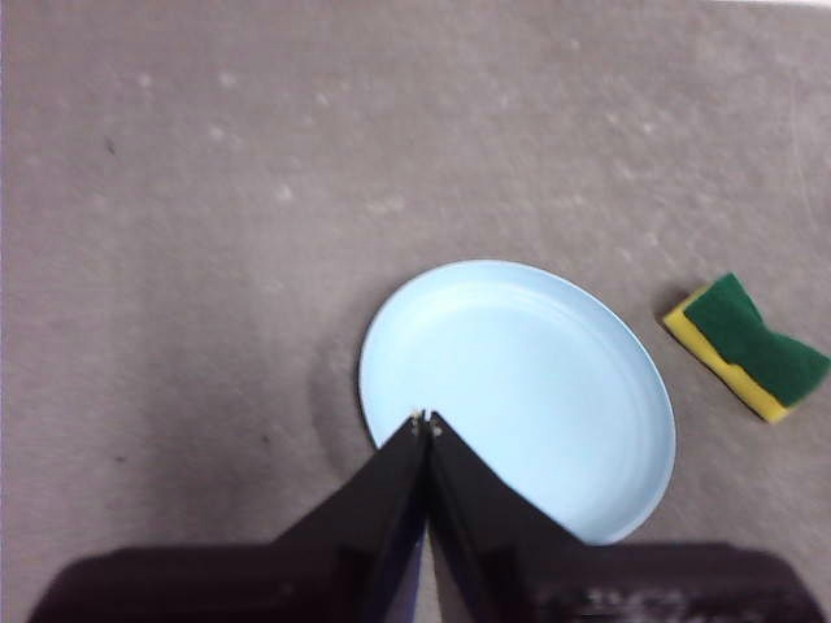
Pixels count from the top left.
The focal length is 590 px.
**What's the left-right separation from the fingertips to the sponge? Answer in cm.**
24.5 cm to the right

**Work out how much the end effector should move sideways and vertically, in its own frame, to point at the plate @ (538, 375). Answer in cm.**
7.6 cm to the right, then 10.7 cm down

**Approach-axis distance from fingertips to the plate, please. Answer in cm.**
~24.2 cm

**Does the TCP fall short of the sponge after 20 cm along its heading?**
yep

